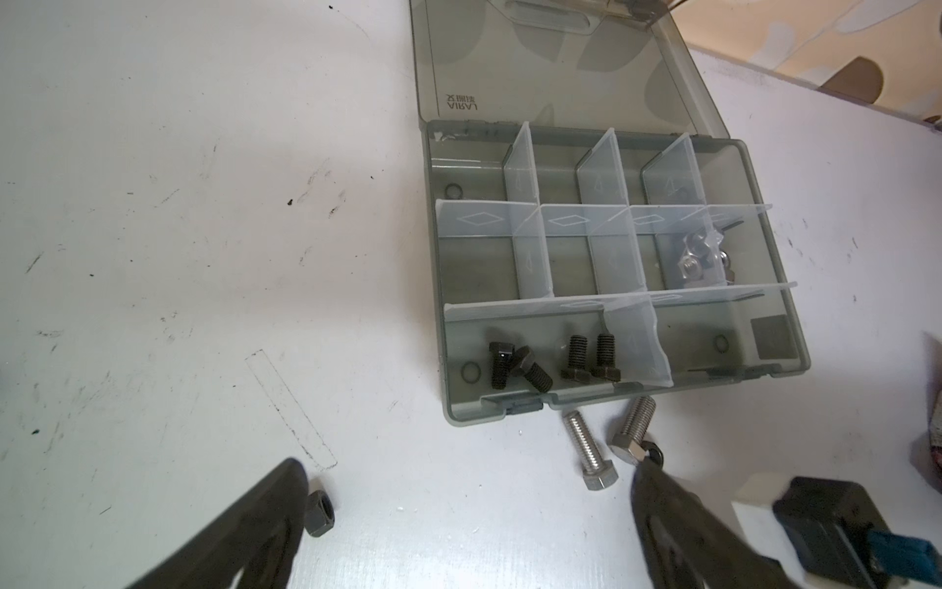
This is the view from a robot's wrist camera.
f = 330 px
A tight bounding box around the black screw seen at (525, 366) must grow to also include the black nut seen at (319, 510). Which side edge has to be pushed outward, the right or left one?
Left
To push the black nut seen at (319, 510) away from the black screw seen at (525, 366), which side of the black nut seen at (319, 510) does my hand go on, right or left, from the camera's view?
Right
